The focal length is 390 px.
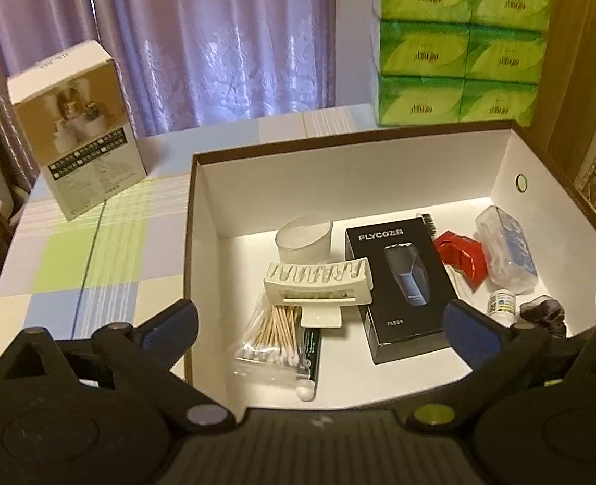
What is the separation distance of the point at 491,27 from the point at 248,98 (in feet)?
2.724

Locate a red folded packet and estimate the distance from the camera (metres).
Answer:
(459, 254), 0.353 metres

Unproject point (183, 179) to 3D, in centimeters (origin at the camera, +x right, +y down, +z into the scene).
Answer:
(-14.7, -7.9, 47.9)

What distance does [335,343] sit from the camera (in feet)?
1.073

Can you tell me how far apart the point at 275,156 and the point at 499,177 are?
254 mm

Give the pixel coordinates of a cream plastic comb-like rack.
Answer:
(317, 283)

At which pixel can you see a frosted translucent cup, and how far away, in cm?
(304, 236), 32.7 cm

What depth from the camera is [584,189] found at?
0.752 metres

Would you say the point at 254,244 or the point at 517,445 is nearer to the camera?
the point at 517,445

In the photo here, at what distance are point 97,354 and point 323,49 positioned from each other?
4.096ft

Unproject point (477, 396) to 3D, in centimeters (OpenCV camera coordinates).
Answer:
(3.4, 3.0, 6.5)

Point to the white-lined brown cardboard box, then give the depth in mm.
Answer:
(355, 166), 357 mm

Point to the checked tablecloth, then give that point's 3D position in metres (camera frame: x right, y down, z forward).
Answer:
(80, 262), at (-0.247, 0.027, 0.394)

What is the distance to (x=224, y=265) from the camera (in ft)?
1.258

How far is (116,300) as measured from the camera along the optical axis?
1.189 feet

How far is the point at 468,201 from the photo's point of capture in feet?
1.381

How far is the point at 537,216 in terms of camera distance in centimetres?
34.1

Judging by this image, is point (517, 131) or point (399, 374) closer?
point (399, 374)

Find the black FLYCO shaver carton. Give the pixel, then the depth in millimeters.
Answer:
(399,286), 313 millimeters

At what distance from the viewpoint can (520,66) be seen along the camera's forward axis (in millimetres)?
449

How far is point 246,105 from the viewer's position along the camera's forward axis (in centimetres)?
113.6

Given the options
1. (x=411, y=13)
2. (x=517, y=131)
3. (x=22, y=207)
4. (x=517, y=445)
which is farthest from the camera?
(x=22, y=207)

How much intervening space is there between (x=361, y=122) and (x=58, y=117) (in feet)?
1.325
